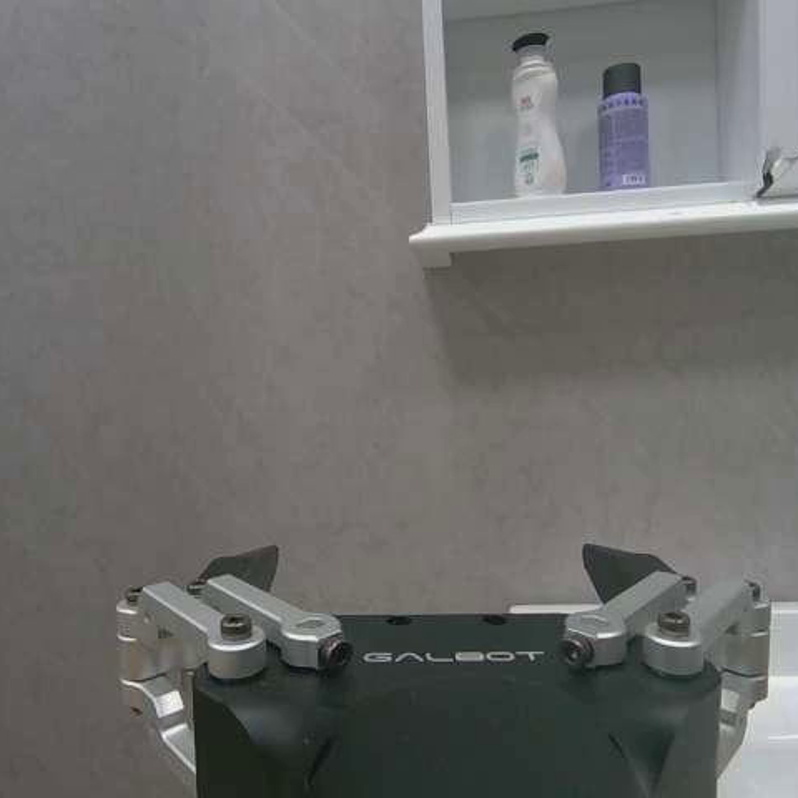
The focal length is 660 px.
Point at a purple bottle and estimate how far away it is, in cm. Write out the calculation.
Location: (622, 127)
Opposite edges: (599, 127), (647, 127)
Span in pixels = 647 - 599 = 48 px
Physical span: about 4.2 cm
Depth = focal length * physical span / span in pixels = 660 * 4.2 / 48 = 57.8 cm
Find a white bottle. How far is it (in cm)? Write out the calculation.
Location: (531, 140)
Opposite edges: (516, 114), (557, 113)
Span in pixels = sqrt((557 - 516)^2 + (114 - 113)^2) = 41 px
Physical span: about 3.7 cm
Depth = focal length * physical span / span in pixels = 660 * 3.7 / 41 = 59.6 cm
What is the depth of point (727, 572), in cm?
67.6
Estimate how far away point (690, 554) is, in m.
0.674
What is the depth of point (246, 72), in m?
0.691
